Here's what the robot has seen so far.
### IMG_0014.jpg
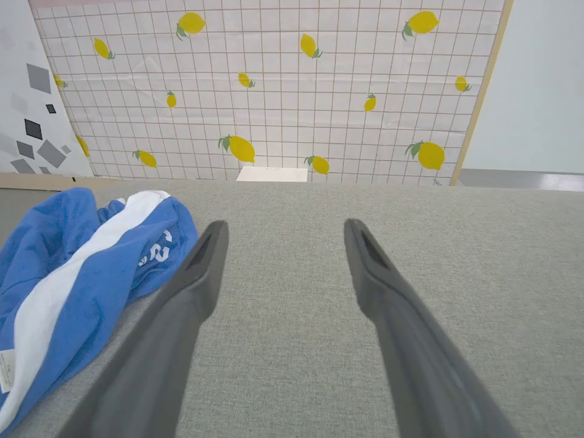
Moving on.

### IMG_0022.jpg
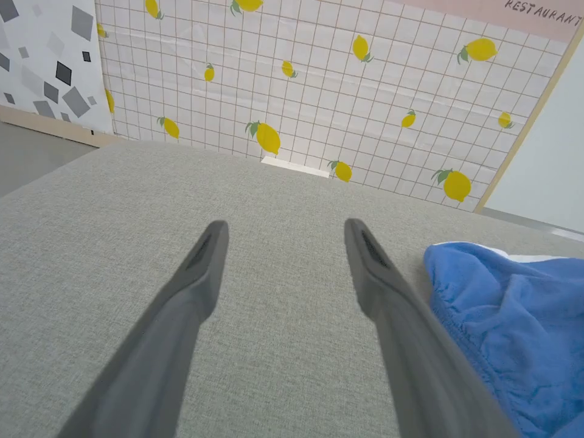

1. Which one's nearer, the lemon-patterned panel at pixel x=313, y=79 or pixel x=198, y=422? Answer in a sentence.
The lemon-patterned panel at pixel x=313, y=79 and pixel x=198, y=422 differ in depth, and the closer of them is pixel x=198, y=422.
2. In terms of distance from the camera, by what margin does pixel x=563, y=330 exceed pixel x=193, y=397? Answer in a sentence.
The range offset of pixel x=563, y=330 beyond pixel x=193, y=397 is 5.7cm.
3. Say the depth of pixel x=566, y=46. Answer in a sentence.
The distance between the lens and pixel x=566, y=46 is 67.7cm.
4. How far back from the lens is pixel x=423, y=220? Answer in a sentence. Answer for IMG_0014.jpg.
The z-distance from the camera to pixel x=423, y=220 is 37.2cm.
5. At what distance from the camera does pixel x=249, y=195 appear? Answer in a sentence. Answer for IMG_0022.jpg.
The distance from the camera to pixel x=249, y=195 is 35.3cm.
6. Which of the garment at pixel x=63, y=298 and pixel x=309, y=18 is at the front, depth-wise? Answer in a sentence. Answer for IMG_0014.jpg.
The nearer to the camera, of the garment at pixel x=63, y=298 and pixel x=309, y=18, is the garment at pixel x=63, y=298.
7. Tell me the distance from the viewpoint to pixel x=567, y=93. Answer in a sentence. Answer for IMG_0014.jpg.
As far as I can tell, pixel x=567, y=93 is 95.3cm from the camera.
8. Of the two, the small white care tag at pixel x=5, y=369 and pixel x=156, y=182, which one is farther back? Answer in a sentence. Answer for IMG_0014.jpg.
Given the small white care tag at pixel x=5, y=369 and pixel x=156, y=182, the farther one from the lens is pixel x=156, y=182.
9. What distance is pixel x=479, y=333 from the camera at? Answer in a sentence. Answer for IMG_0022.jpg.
Pixel x=479, y=333 sits 21.7cm from the camera.
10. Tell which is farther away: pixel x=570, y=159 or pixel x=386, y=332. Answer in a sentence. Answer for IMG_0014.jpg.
Given pixel x=570, y=159 and pixel x=386, y=332, the farther one from the lens is pixel x=570, y=159.
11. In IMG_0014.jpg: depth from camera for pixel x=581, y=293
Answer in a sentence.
The z-distance from the camera to pixel x=581, y=293 is 27.8cm.
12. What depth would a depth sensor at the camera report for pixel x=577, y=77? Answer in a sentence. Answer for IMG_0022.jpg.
From the lens, pixel x=577, y=77 is about 84.5cm away.
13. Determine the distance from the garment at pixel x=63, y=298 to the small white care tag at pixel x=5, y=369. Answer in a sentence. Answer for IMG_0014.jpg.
The garment at pixel x=63, y=298 and the small white care tag at pixel x=5, y=369 sit about 5.4cm from each other.
